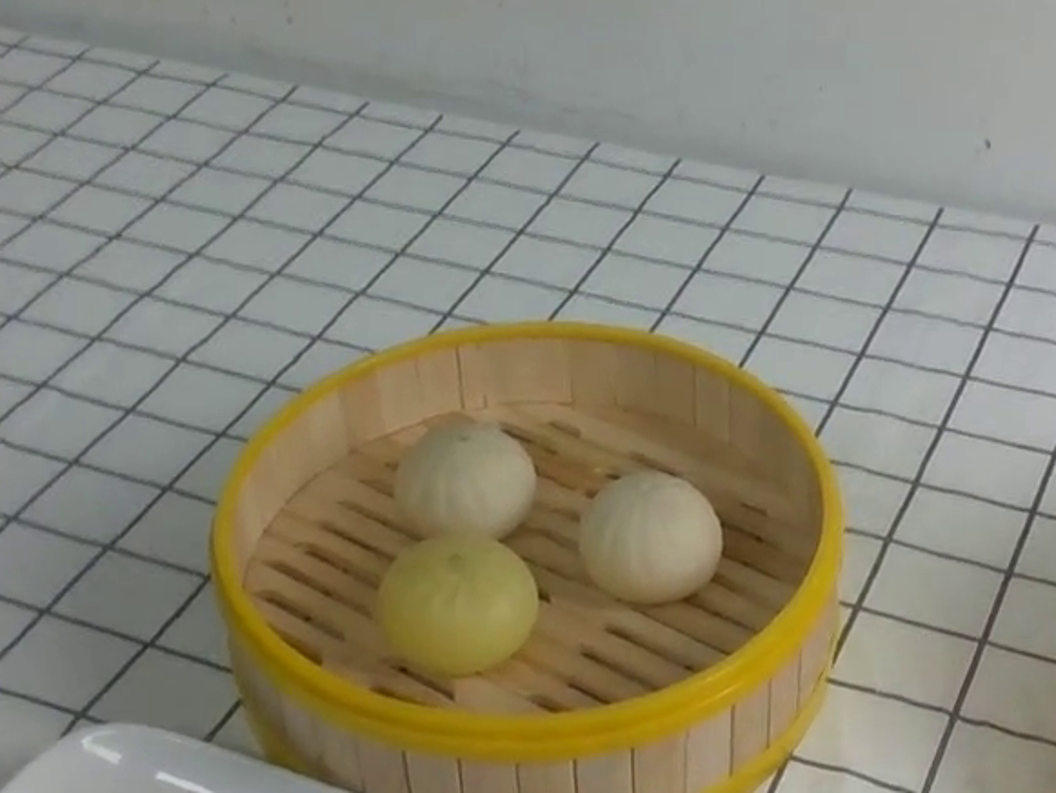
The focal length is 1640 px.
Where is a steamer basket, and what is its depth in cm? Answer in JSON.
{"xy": [575, 753], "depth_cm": 50.9}
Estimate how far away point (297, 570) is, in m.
0.618
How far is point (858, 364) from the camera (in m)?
0.749
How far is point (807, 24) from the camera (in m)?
0.829
